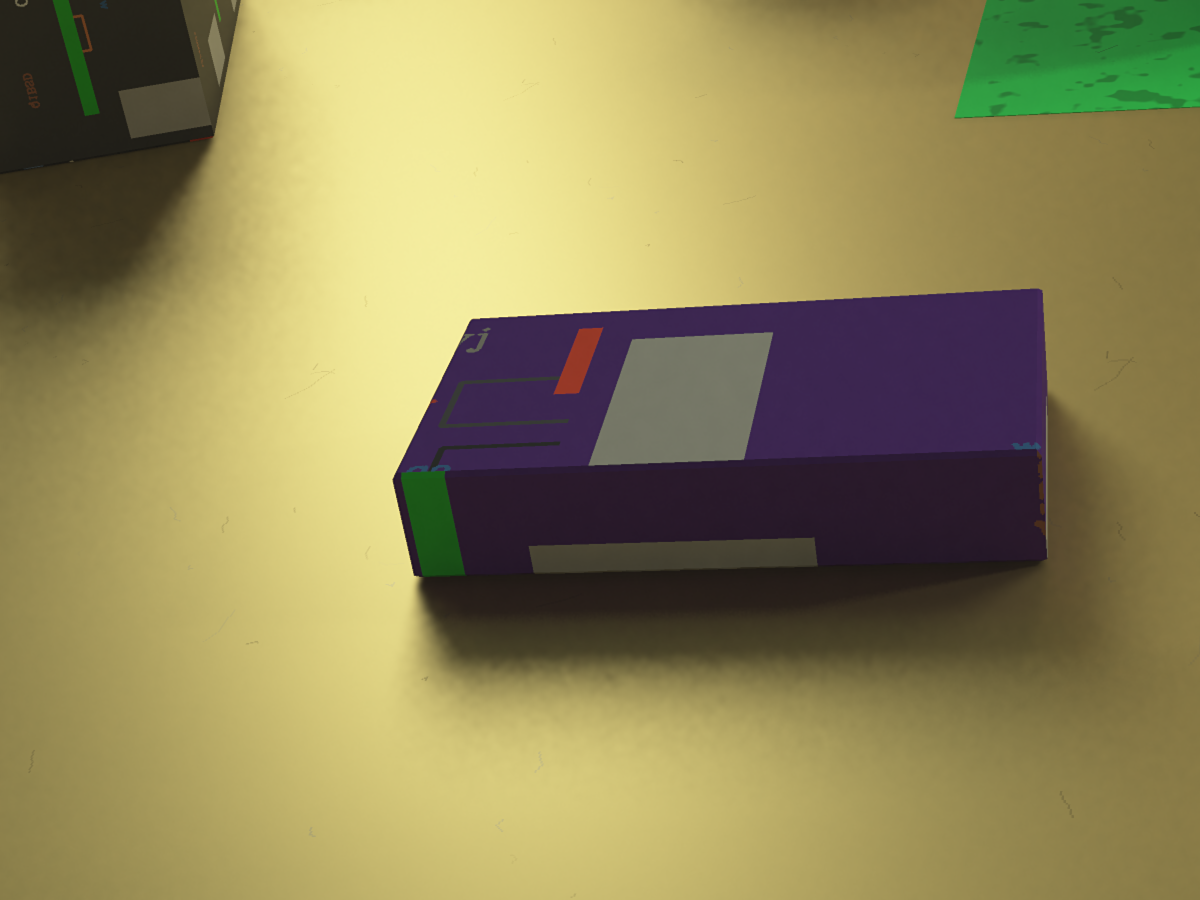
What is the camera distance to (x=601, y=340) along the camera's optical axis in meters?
0.384

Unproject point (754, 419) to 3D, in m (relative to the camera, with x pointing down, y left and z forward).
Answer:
(-0.005, -0.025, 0.351)

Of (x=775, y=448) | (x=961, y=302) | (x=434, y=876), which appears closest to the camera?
(x=434, y=876)

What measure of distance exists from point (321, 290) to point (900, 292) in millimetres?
127

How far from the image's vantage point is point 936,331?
368mm

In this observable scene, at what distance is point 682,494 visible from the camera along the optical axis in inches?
13.59

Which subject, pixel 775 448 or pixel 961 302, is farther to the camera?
pixel 961 302

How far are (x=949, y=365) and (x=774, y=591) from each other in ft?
0.160

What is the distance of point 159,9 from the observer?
0.546 metres

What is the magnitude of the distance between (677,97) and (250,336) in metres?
0.141

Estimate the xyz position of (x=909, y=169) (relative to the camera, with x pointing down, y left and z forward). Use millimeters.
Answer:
(-62, -68, 481)

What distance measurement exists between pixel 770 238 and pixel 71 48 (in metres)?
0.200

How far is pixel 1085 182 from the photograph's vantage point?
0.461 m

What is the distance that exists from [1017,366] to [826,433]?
35 mm

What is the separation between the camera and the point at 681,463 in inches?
13.50

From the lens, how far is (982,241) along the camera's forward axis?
44.4 centimetres

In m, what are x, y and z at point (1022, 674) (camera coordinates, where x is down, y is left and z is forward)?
(0.033, -0.061, 0.316)

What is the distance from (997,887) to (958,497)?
0.250ft

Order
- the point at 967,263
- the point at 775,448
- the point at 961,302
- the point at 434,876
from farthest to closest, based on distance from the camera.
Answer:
the point at 967,263 → the point at 961,302 → the point at 775,448 → the point at 434,876

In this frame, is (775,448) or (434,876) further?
(775,448)

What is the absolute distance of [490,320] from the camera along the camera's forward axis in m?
0.398

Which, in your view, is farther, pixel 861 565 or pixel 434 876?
pixel 861 565

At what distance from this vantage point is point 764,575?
349mm
